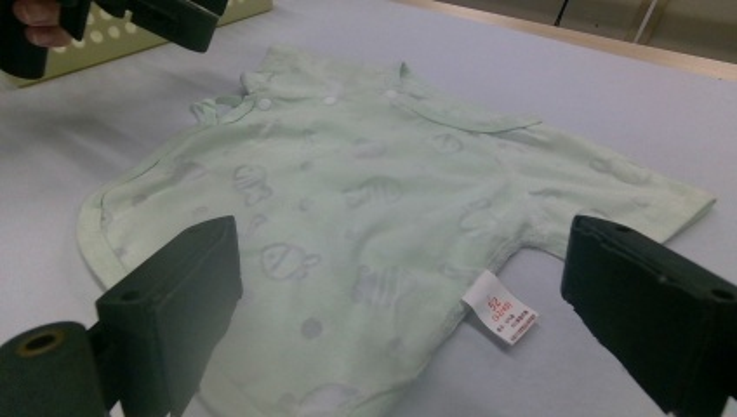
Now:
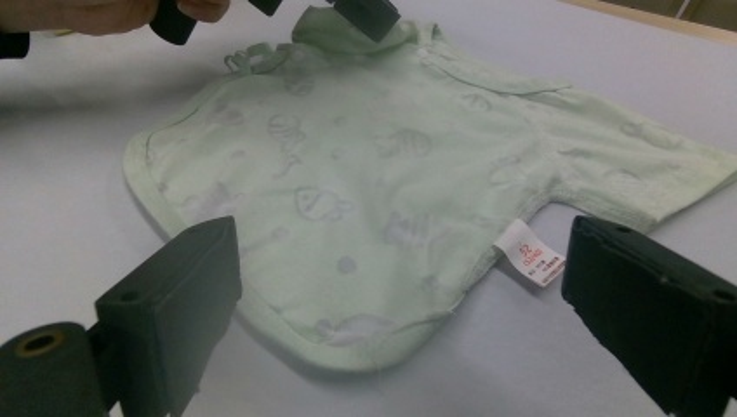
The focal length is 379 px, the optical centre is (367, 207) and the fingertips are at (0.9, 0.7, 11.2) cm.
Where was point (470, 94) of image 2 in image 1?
[441, 134]
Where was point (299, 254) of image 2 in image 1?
[264, 319]
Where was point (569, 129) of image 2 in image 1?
[540, 168]
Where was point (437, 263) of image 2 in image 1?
[403, 322]
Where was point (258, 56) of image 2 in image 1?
[224, 104]
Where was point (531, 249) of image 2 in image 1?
[500, 302]
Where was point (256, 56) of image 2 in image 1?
[222, 104]
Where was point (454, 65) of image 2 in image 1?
[424, 104]
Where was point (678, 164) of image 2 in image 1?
[647, 201]
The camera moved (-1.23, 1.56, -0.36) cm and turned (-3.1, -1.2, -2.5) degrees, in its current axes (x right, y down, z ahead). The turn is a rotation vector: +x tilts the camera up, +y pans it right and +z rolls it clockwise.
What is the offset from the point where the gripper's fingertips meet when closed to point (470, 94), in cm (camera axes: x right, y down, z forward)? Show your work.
Same point in image 1: (441, 134)
Lens distortion: small
Corrected for the turn = (441, 134) rotated by (3.1, 1.2, 2.5) degrees = (454, 116)
Disparity in y = 116 - 94 = 22 px
Pixels from centre = 116 - 207 = -91 px
Depth = (focal length * move down - pixels from centre * move ahead) / disparity = (379 * 1.56 - (-91) * (-0.36)) / 22 = (591.24 - 32.76) / 22 = 558.48 / 22 = 25.4 cm
Right of the camera = (x - centre x) * depth / focal length = (470 - 367) * 25.4 / 379 = 6.9 cm
Down from the camera = (y - centre y) * depth / focal length = (94 - 207) * 25.4 / 379 = -7.6 cm
Offset = (right, down, depth) - fingertips = (6.9, -7.6, 25.4) - (0.9, 0.7, 11.2) = (6.0, -8.3, 14.2) cm
Would closing now pinch that exact spot? no
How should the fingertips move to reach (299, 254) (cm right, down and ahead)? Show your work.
Same point in image 1: (264, 319)
Lens distortion: small
Corrected for the turn = (264, 319) rotated by (3.1, 1.2, 2.5) degrees = (270, 292)
Disparity in y = 292 - 254 = 38 px
Pixels from centre = 292 - 207 = 85 px
Depth = (focal length * move down - pixels from centre * move ahead) / disparity = (379 * 1.56 - 85 * (-0.36)) / 38 = (591.24 - (-30.6)) / 38 = 621.84 / 38 = 16.4 cm
Right of the camera = (x - centre x) * depth / focal length = (299 - 367) * 16.4 / 379 = -2.9 cm
Down from the camera = (y - centre y) * depth / focal length = (254 - 207) * 16.4 / 379 = 2.0 cm
Offset = (right, down, depth) - fingertips = (-2.9, 2.0, 16.4) - (0.9, 0.7, 11.2) = (-3.8, 1.3, 5.2) cm
Would closing now pinch that exact spot? no
